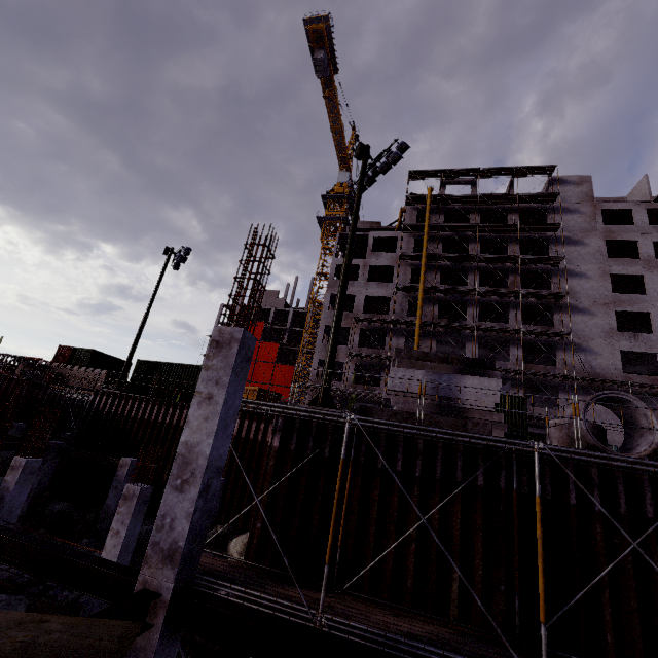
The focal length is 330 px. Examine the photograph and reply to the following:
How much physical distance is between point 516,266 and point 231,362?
37.0 m

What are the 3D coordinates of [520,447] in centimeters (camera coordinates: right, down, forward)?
(403, 249, 691)

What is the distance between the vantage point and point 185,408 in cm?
1948

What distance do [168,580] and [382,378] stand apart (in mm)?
29855

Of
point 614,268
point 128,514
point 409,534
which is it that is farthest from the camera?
point 614,268

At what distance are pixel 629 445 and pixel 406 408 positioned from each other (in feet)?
20.6

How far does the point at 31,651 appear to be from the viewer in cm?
322

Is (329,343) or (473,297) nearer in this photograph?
(329,343)

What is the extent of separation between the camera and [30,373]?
116 ft

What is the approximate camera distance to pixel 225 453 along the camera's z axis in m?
5.84

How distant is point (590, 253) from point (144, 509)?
1673 inches

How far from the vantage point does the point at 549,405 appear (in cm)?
3266

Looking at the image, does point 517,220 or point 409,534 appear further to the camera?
point 517,220

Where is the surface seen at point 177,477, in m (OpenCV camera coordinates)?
(-2.45, 2.40, 5.32)

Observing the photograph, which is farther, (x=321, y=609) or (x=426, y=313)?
(x=426, y=313)

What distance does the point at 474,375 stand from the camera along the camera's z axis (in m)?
13.0

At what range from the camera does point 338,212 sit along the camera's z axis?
56.0 m

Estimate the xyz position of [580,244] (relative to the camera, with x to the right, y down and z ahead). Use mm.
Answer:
(26312, -8878, 34438)

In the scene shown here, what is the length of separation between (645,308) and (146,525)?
43.0 m

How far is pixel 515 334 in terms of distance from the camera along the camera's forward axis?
32.2 meters

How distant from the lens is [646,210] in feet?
113

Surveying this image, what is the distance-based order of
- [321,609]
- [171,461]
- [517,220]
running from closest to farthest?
[321,609] → [171,461] → [517,220]

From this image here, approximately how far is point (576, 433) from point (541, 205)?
3741 centimetres
